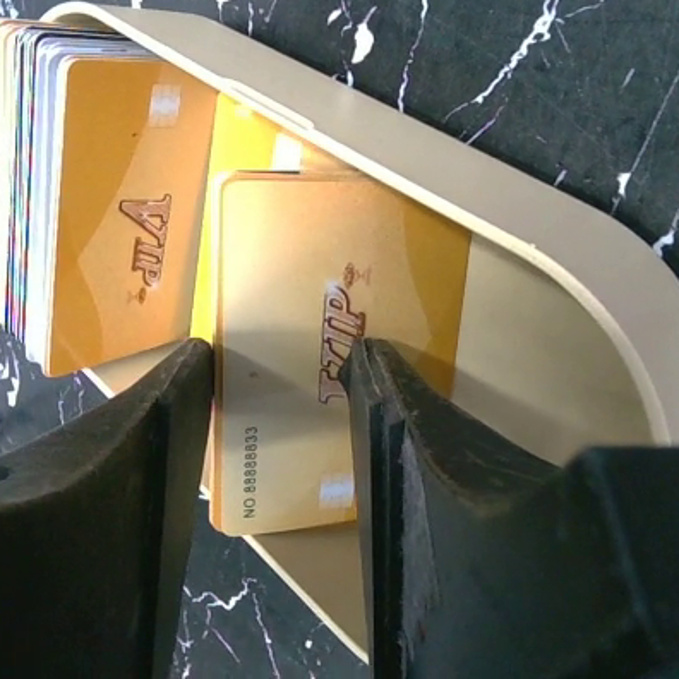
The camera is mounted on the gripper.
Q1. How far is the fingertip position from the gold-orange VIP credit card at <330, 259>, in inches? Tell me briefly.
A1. The gold-orange VIP credit card at <330, 259> is 1in away.

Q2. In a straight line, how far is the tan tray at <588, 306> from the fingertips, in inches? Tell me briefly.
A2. That's about 3in.

